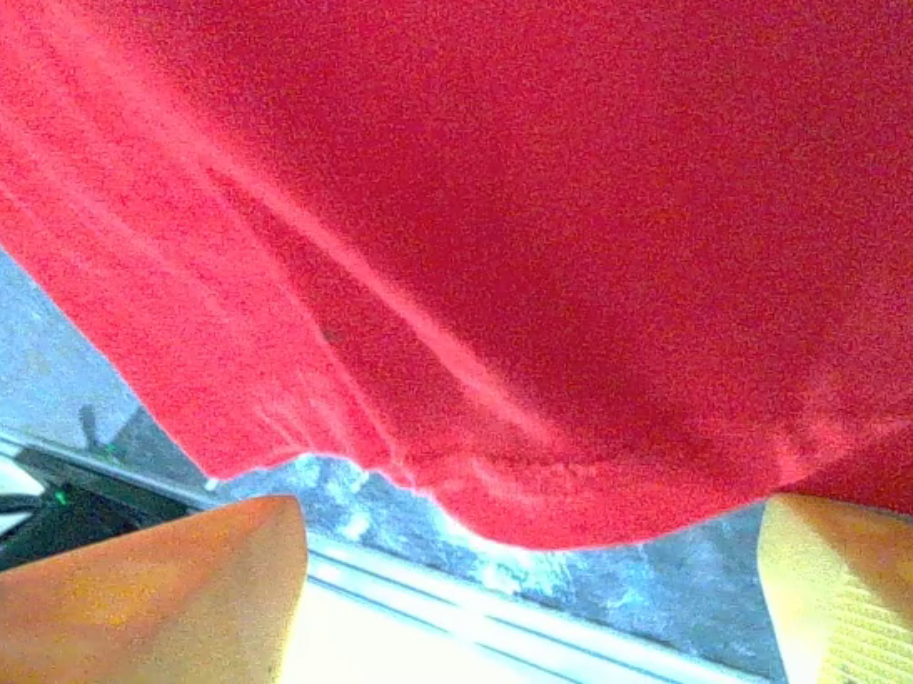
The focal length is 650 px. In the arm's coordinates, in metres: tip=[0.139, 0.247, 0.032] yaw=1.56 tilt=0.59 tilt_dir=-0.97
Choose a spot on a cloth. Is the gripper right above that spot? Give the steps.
Cloth: at (606, 212)
Where the gripper would land: (577, 442)
Error right in the picture ≈ 0.001 m
Error up in the picture ≈ 0.046 m
Picture right, in the arm's axes = (cos(yaw), sin(yaw)) = (cos(1.56), sin(1.56)) = (0.011, 1.000)
Picture up, in the arm's axes = (-sin(yaw), cos(yaw)) = (-1.000, 0.011)
Move = error right × picture right + error up × picture up = 0.001 × (0.011, 1.000) + 0.046 × (-1.000, 0.011) = (-0.046, 0.002) m
Target = tip + move = (0.139, 0.247) + (-0.046, 0.002) = (0.093, 0.249) m
Distance to move = √((-0.046)² + 0.002²) = 0.046 m
Lined up (within 0.02 m)? 0.046 ≥ 0.02, so no
